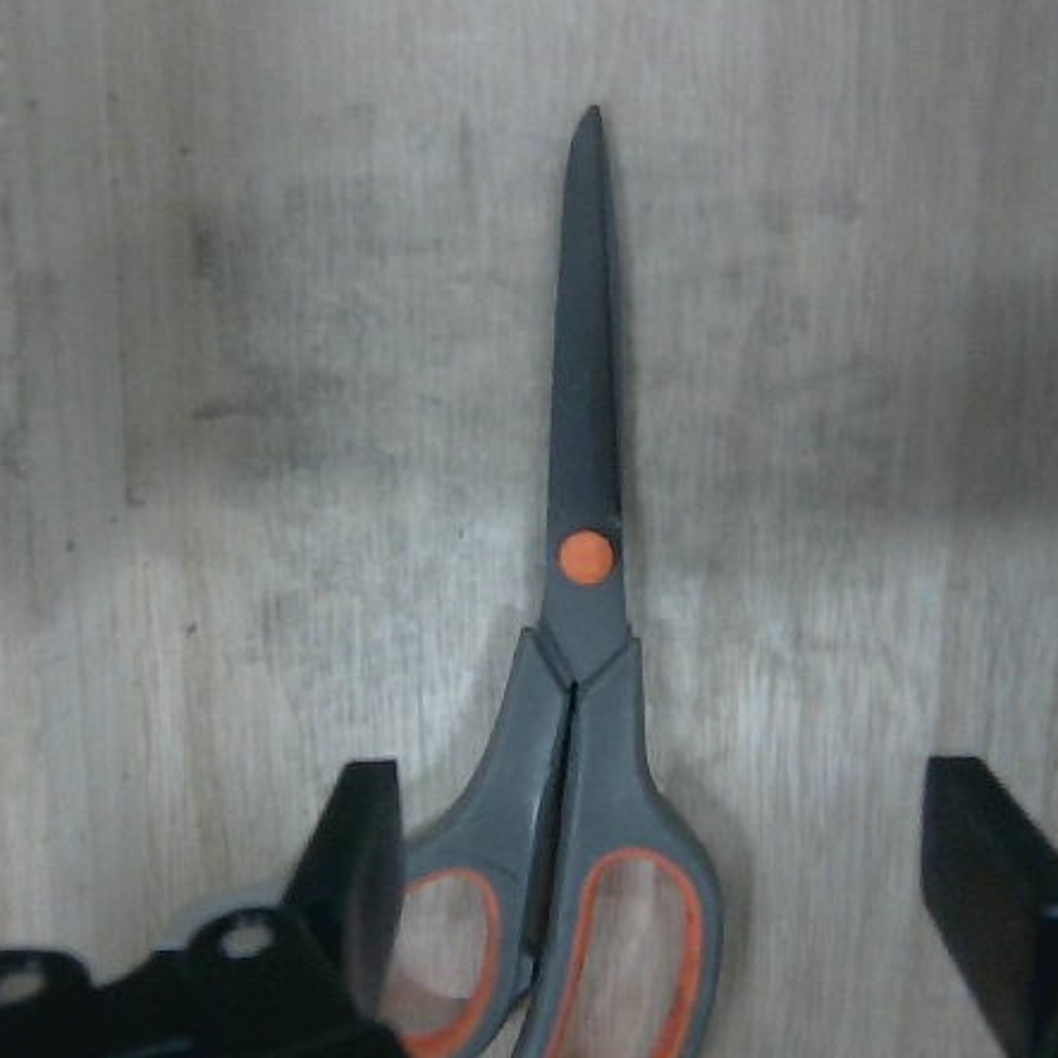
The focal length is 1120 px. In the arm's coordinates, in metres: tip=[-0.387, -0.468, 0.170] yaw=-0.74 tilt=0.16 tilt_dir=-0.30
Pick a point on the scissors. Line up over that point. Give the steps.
Scissors: at (562, 810)
Where the gripper would land: (614, 691)
Error right in the picture ≈ -0.010 m
Error up in the picture ≈ -0.024 m
Picture right, in the arm's axes = (cos(yaw), sin(yaw)) = (cos(-0.74), sin(-0.74)) = (0.738, -0.674)
Picture up, in the arm's axes = (-sin(yaw), cos(yaw)) = (0.674, 0.738)
Move = error right · picture right + error up · picture up = -0.010 · (0.738, -0.674) + (-0.024) · (0.674, 0.738) = (-0.024, -0.011) m
Target = tip + move = (-0.387, -0.468) + (-0.024, -0.011) = (-0.411, -0.479) m
Length of the move = √((-0.024)² + (-0.011)²) = 0.026 m
Lined up already (within 0.02 m)? 0.026 ≥ 0.02, so no
